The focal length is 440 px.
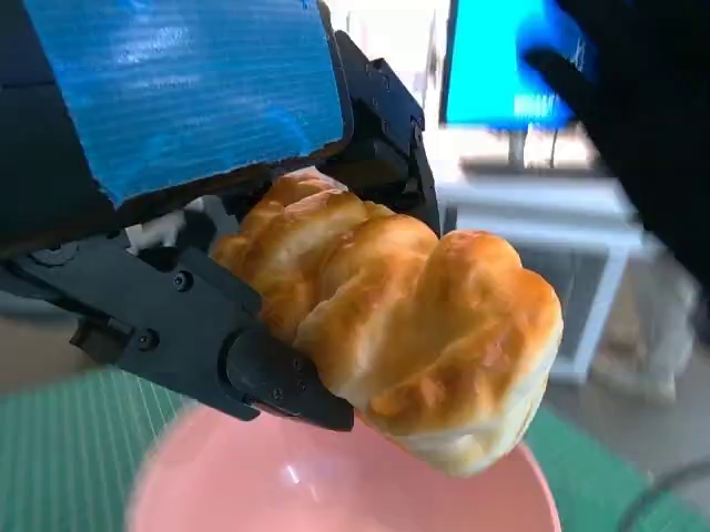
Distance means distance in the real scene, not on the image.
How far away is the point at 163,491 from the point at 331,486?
0.341ft

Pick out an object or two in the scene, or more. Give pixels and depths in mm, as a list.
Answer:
- bread [411, 321]: 113 mm

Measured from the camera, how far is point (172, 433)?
0.213m

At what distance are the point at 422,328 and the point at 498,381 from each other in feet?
0.073

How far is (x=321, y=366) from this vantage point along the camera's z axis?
4.48 inches

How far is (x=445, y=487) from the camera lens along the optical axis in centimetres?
24.8

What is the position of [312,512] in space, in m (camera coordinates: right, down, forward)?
(-0.024, 0.144, 0.255)

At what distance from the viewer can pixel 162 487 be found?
197mm

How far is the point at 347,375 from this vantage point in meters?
0.111

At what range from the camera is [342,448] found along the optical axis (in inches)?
10.61

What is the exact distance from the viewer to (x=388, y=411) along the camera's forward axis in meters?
0.111

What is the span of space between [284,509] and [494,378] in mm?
200

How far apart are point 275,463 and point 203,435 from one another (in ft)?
0.168

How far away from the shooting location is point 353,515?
25.8 centimetres

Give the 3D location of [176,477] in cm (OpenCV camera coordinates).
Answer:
(-8.5, 10.0, 20.7)

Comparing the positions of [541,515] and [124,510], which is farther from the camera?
[124,510]
